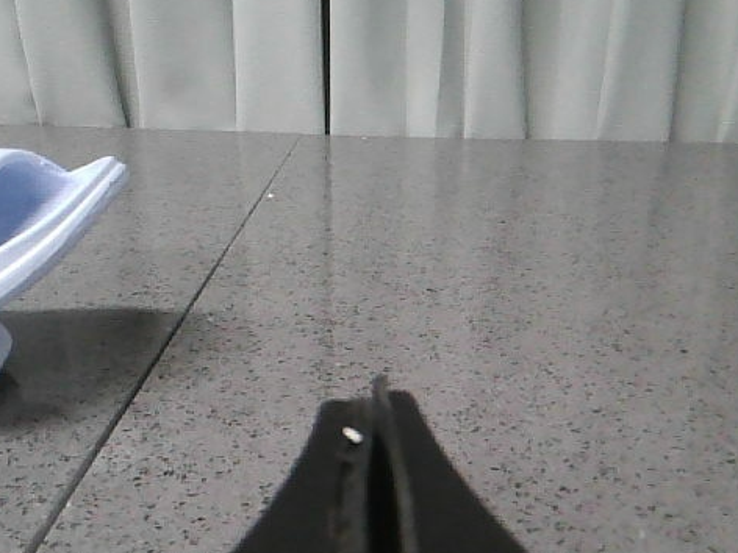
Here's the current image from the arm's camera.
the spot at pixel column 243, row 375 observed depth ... 33.0 cm
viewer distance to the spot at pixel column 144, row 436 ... 28.9 cm
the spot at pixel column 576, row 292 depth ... 41.2 cm
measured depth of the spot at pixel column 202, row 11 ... 72.2 cm
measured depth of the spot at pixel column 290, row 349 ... 35.3 cm
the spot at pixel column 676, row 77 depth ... 69.3 cm
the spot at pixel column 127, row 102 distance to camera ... 76.1 cm
